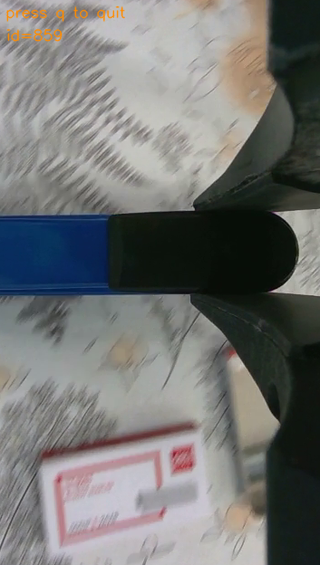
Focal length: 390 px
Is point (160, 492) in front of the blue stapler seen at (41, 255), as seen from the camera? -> no
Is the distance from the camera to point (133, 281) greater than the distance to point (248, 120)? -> no
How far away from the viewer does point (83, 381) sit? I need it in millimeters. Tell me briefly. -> 175 mm, roughly.
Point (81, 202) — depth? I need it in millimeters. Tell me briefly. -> Its depth is about 173 mm.
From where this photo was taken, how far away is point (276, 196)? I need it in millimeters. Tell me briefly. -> Point (276, 196) sits about 104 mm away.
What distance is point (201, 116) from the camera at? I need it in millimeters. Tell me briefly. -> That's 184 mm.
